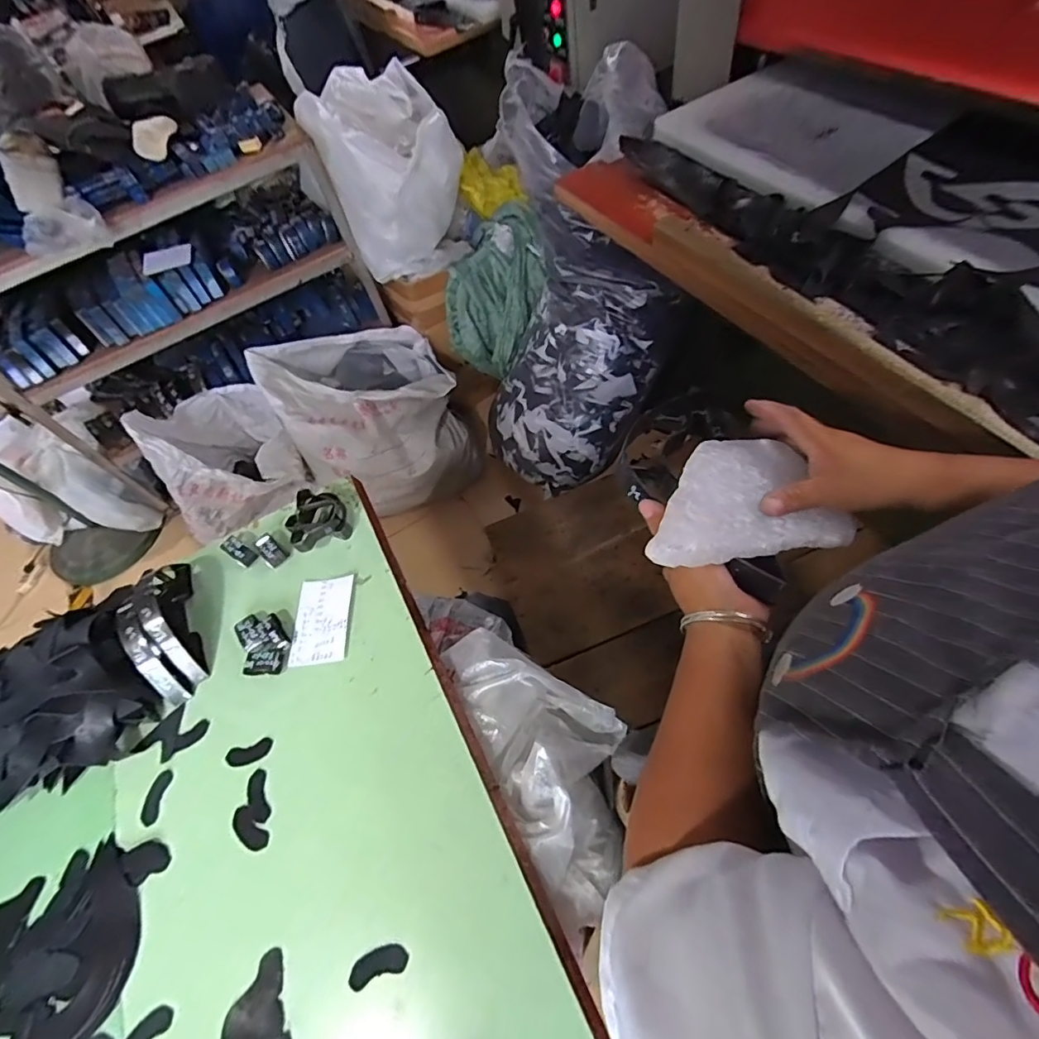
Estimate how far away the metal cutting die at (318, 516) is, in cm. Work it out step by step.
Edge pixels: (284, 526), (351, 526)
Real size: about 12.9 cm
Size in pixels = 351 - 284 = 67 px
Focal length: about 500 px
Depth = focal length * real size / size in pixels = 500 * 12.9 / 67 = 96.3 cm
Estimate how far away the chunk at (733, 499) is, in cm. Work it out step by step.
Edge pixels: (645, 554), (857, 523)
Real size: about 18.4 cm
Size in pixels = sqrt((857 - 645)^2 + (554 - 523)^2) = 214 px
Depth = focal length * real size / size in pixels = 500 * 18.4 / 214 = 43.0 cm
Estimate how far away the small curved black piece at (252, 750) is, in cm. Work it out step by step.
Edge pixels: (225, 760), (272, 744)
Real size: about 7.9 cm
Size in pixels = sqrt((272 - 225)^2 + (760 - 744)^2) = 50 px
Depth = focal length * real size / size in pixels = 500 * 7.9 / 50 = 79.0 cm
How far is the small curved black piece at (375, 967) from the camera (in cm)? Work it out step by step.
Edge pixels: (348, 979), (408, 953)
Real size: about 8.1 cm
Size in pixels = sqrt((408 - 348)^2 + (979 - 953)^2) = 65 px
Depth = focal length * real size / size in pixels = 500 * 8.1 / 65 = 62.3 cm
